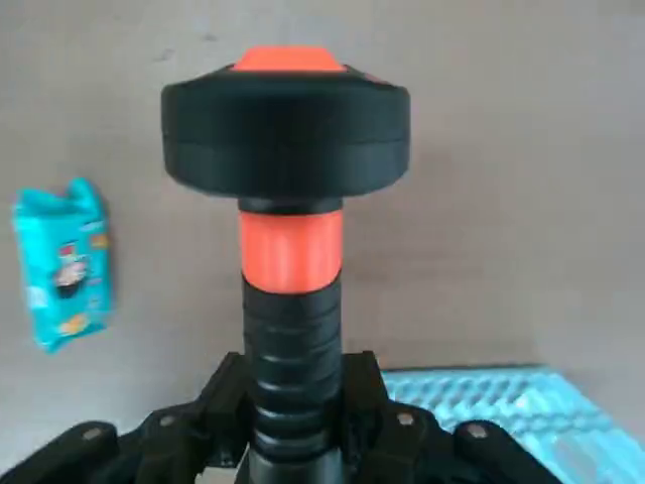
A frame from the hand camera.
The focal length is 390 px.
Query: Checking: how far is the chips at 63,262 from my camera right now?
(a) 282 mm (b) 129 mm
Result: a
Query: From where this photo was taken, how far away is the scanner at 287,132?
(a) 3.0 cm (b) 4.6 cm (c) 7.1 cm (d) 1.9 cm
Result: c
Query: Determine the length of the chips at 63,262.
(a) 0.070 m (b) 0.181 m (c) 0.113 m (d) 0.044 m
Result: c
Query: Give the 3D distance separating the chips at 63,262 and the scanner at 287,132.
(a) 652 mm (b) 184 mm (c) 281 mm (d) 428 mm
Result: c
